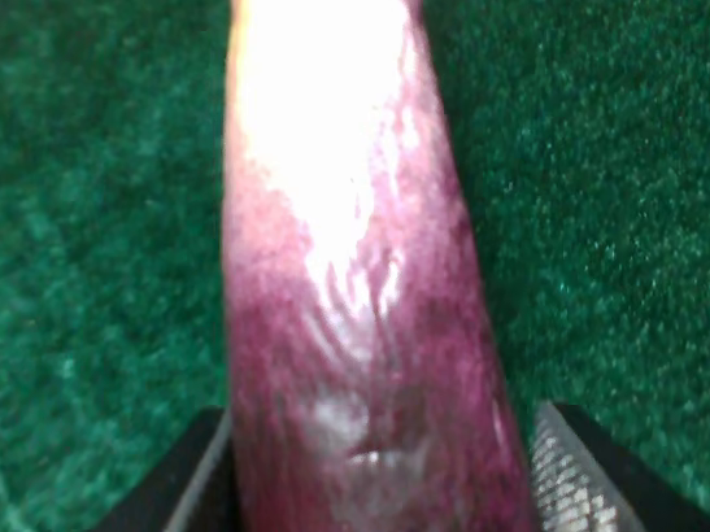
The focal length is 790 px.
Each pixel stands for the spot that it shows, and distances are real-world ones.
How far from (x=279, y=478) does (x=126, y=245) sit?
110mm

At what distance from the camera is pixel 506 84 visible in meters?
0.168

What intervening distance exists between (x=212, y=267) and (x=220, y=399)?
3.0 cm

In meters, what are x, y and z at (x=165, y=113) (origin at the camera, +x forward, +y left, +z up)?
(0.185, 0.044, 0.035)

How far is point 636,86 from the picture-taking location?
0.162m

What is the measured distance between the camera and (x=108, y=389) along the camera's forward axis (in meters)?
0.190

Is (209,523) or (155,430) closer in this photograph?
(209,523)

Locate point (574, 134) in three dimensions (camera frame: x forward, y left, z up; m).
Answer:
(0.165, -0.046, 0.028)

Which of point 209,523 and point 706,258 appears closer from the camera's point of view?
point 209,523

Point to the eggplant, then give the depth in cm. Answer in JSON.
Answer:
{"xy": [348, 271], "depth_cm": 9.2}

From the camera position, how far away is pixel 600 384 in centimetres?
16.4

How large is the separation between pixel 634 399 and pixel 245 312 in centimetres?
9.8

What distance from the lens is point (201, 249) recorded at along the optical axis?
0.601 ft

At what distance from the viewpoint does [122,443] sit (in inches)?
7.46

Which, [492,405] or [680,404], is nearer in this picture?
[492,405]

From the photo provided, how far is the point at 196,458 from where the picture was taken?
0.301ft

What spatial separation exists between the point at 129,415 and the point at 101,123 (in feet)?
0.228

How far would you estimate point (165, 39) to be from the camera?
0.184 metres
